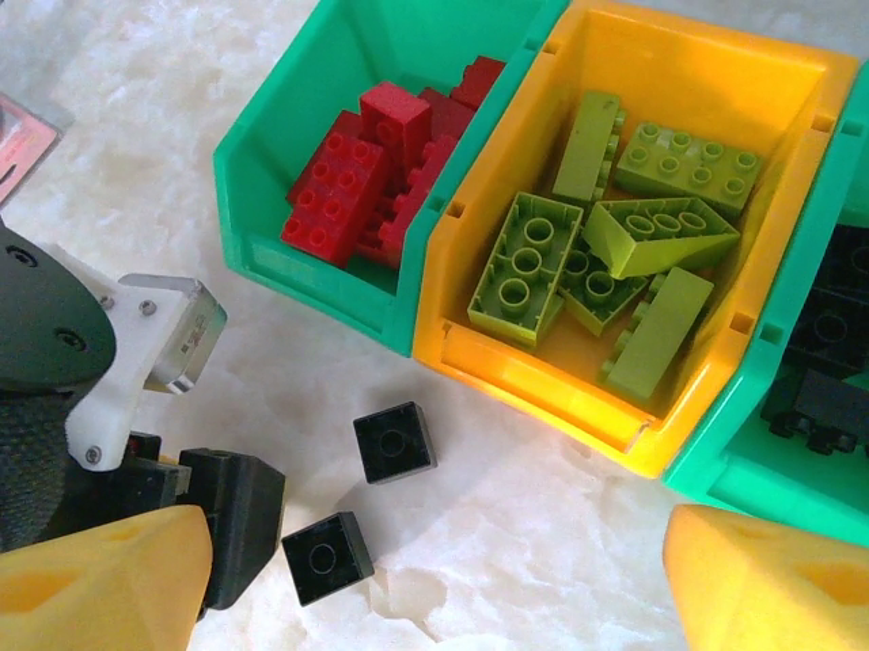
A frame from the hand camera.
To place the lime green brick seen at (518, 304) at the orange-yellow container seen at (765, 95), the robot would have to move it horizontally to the right in the image.
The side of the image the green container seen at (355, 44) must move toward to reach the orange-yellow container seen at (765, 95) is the right.
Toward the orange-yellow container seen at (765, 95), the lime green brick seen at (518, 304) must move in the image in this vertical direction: up.
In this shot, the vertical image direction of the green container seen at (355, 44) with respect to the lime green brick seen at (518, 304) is up.
